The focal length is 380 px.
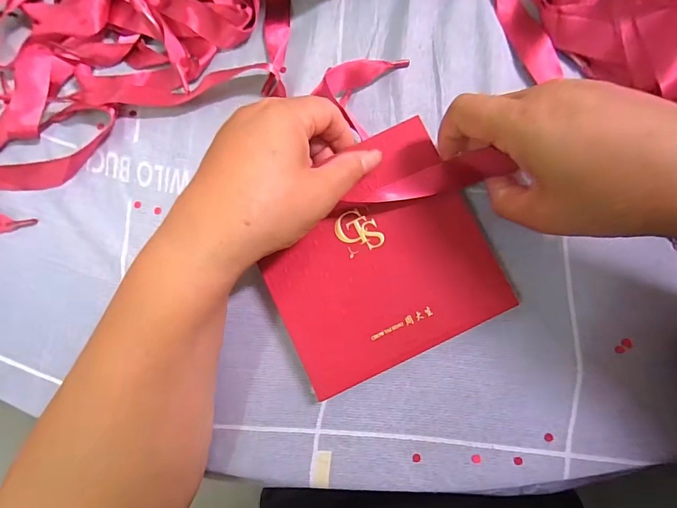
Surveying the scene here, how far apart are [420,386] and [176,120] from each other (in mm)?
261

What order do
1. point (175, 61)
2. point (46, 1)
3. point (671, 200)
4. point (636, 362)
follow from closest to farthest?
point (671, 200), point (636, 362), point (175, 61), point (46, 1)

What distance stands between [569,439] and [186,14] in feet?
1.298

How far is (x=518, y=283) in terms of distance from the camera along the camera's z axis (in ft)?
0.843

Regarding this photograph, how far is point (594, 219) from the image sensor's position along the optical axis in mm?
176

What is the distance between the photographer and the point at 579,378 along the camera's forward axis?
24.4 centimetres

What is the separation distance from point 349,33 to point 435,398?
0.270 meters

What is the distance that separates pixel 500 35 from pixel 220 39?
0.681 ft

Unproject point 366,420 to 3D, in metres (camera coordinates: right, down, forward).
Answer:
(0.018, 0.109, 0.252)

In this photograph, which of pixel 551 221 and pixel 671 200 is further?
pixel 551 221

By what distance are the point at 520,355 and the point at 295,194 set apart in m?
0.178

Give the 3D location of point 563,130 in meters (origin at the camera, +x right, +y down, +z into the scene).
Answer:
(0.102, -0.056, 0.175)

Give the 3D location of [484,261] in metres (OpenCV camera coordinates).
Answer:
(0.092, 0.005, 0.244)

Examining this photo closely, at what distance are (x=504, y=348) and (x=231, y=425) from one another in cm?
18.7

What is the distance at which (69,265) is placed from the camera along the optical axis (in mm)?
292

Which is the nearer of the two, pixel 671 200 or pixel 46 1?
pixel 671 200

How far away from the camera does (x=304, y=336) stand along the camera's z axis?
0.246 metres

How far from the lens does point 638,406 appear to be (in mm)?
236

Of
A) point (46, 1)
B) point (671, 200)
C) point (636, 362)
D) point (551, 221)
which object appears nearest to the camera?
point (671, 200)

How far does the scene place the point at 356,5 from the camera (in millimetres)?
293

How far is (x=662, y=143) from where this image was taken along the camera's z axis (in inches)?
6.28

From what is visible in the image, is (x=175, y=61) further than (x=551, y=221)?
Yes

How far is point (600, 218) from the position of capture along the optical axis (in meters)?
0.174
